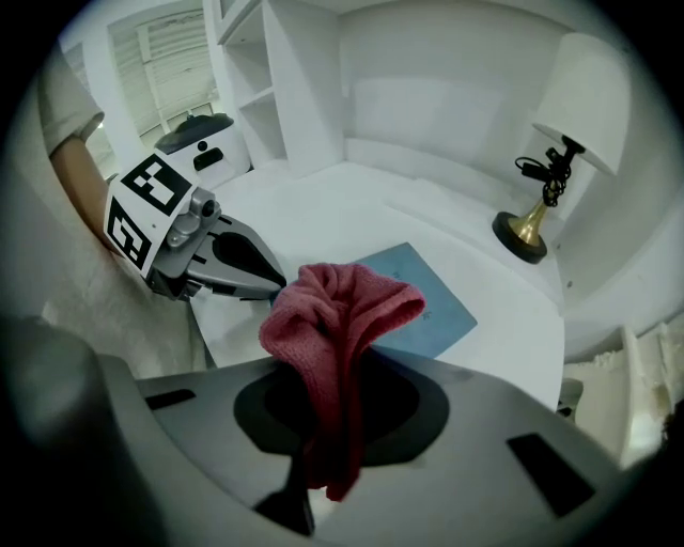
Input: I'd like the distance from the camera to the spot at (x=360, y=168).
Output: I'd say 47.1 cm.
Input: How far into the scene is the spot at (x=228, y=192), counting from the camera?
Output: It's roughly 43.4 cm from the lens.
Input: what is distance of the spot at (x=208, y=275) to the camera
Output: I'd estimate 12.4 cm.
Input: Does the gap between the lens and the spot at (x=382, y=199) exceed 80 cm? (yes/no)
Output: no
